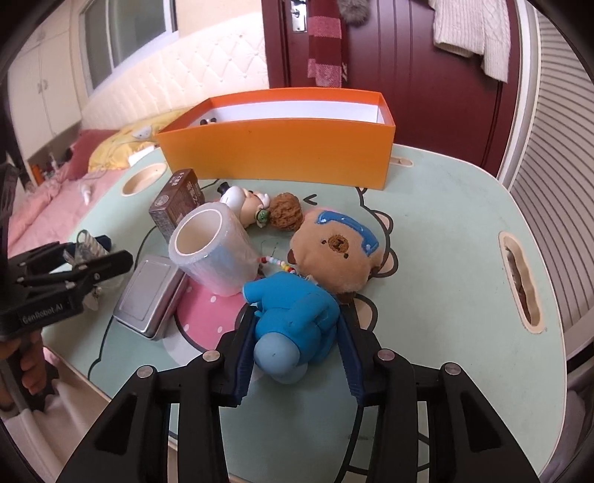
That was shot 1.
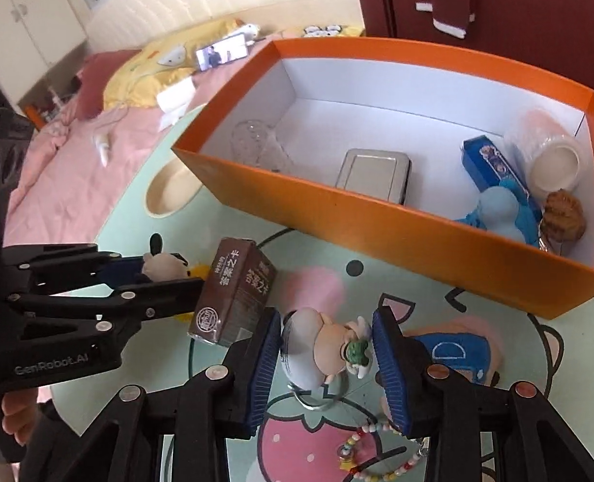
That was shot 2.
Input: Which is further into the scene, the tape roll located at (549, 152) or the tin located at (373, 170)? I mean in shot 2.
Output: My answer is the tin.
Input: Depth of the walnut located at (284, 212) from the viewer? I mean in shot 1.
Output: 15.5 cm.
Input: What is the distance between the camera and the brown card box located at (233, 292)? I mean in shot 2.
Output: 13.8 cm.
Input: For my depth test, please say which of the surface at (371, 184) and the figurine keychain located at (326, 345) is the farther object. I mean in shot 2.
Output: Farther: the surface at (371, 184)
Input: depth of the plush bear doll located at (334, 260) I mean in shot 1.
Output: Depth: 11.5 cm.
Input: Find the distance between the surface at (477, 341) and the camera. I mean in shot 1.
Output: I'd say 10.5 cm.
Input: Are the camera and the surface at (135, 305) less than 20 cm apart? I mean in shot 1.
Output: yes
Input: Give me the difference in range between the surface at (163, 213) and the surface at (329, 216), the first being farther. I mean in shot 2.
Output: The surface at (163, 213) is farther by 11.5 cm.
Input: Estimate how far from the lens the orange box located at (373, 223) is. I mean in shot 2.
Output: About 12.3 cm.
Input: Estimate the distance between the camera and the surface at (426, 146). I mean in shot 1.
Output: The camera is 58.9 cm from the surface at (426, 146).
